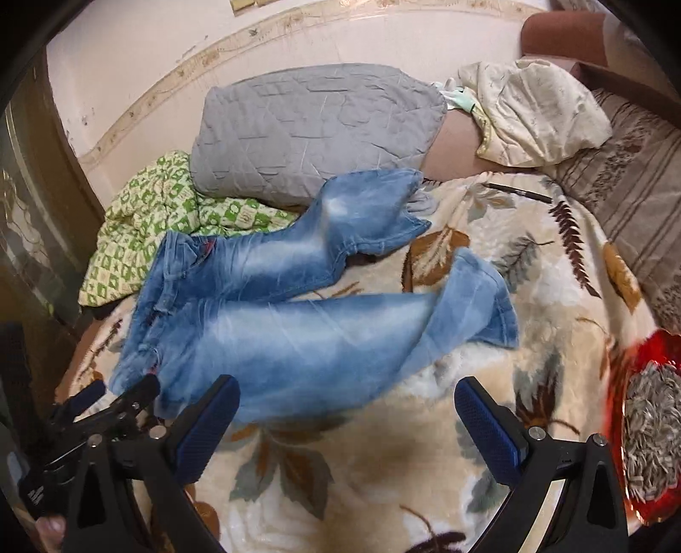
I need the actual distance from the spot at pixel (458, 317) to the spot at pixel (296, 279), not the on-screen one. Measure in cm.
I get 24.5cm.
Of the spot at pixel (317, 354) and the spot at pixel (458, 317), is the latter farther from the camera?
no
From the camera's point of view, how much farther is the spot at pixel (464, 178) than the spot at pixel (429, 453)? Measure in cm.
It's 31.7cm farther away.
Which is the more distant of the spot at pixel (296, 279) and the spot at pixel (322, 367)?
The spot at pixel (296, 279) is deeper.
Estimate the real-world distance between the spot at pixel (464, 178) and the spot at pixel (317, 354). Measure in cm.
My estimate is 50.8cm.
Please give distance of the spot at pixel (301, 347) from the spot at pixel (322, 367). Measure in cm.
About 3.7cm, straight-line.
